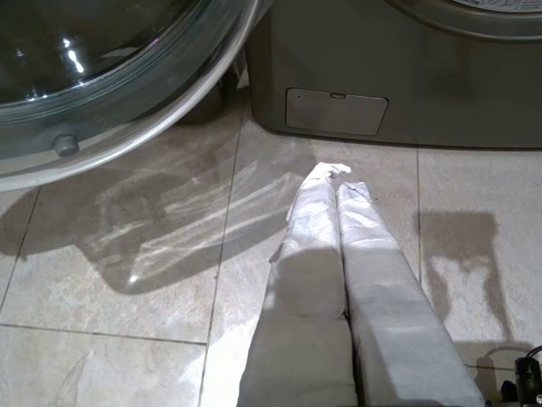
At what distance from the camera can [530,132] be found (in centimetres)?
75.6

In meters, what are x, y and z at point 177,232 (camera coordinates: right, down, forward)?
(-0.158, 0.050, 0.770)

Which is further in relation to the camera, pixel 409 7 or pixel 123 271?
pixel 123 271

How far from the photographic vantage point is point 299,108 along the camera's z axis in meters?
0.75

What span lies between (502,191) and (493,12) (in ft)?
1.16

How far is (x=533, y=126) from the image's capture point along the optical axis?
743mm

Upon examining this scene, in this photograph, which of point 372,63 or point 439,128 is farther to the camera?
point 439,128

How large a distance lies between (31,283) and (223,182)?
35.6 cm

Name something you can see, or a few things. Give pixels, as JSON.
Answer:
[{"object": "open door", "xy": [27, 79]}]

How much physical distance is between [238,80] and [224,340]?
484 mm

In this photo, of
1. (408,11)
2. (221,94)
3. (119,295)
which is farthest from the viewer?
(221,94)

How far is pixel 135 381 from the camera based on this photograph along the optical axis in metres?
0.67

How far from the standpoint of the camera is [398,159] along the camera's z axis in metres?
0.82

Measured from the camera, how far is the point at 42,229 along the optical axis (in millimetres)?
776

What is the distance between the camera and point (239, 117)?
0.86 meters

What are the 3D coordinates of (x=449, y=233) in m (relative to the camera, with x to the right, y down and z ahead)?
(0.315, 0.053, 0.758)

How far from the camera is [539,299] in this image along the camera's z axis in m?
0.71

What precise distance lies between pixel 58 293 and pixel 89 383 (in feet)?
0.51
